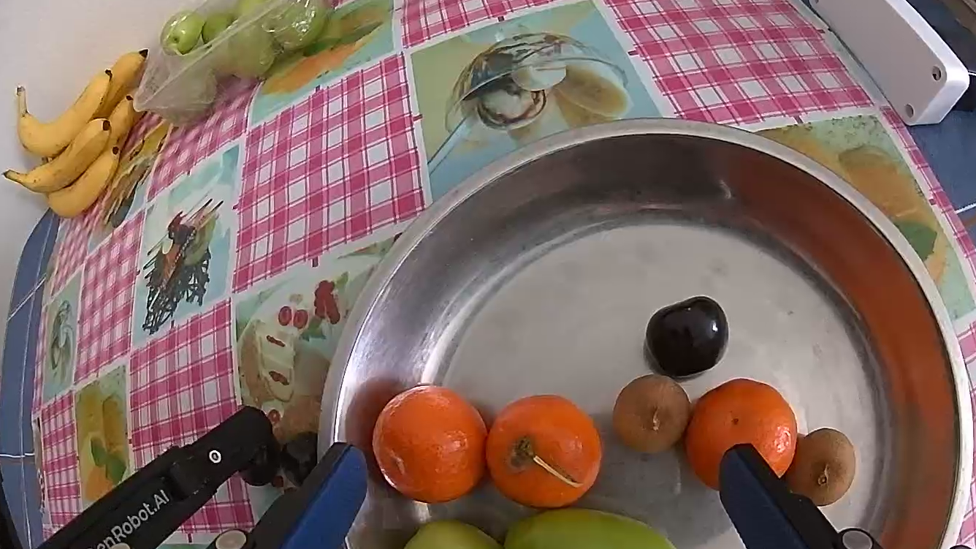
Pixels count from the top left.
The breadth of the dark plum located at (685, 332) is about 29 mm.
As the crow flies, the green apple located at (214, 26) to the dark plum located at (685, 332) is 456 mm.
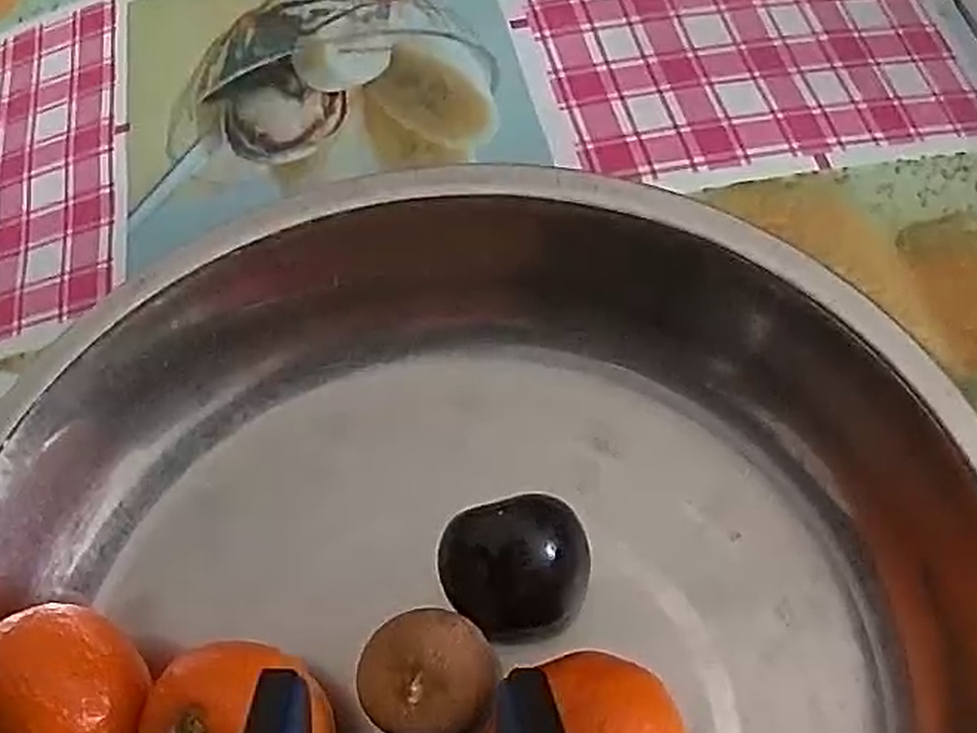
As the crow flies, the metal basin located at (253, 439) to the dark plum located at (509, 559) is 71 mm.
